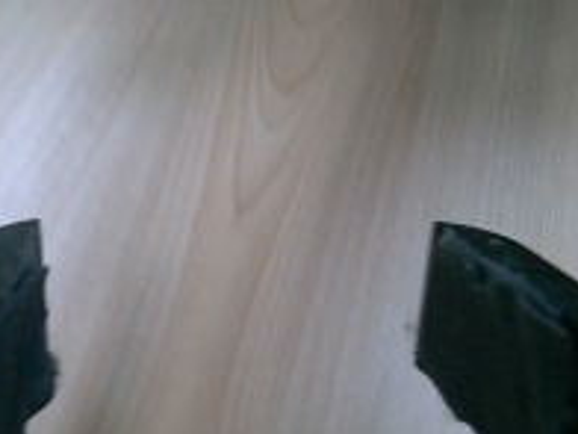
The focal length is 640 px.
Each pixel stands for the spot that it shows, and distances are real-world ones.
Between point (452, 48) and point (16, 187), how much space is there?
0.159 meters

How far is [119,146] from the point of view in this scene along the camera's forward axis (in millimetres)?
185

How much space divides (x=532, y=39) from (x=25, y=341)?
229mm

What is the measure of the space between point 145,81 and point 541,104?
139mm

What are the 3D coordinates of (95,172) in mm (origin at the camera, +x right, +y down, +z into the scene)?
(-56, -13, 179)

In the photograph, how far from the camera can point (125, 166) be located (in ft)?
0.600

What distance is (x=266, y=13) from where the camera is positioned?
22.4cm

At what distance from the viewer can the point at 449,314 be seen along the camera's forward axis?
10.1cm

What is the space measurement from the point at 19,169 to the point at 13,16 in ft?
0.178

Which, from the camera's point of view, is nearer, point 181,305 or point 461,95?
point 181,305

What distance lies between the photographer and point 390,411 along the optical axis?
17.8cm

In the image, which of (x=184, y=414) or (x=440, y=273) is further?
(x=184, y=414)

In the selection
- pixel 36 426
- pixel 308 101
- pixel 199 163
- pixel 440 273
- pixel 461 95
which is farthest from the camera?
pixel 461 95

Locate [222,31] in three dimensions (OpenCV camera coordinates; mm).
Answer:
(-23, -61, 214)

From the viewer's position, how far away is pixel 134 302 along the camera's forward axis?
167 millimetres

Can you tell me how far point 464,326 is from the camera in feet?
0.320

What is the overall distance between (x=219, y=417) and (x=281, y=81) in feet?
0.359

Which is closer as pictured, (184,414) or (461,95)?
(184,414)

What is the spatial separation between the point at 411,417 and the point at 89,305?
9.2 centimetres

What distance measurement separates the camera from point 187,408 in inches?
6.30

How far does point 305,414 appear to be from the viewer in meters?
0.170

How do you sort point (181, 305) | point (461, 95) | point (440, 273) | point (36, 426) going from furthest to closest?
point (461, 95), point (181, 305), point (36, 426), point (440, 273)

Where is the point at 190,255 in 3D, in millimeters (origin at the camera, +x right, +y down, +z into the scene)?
(-28, 11, 178)
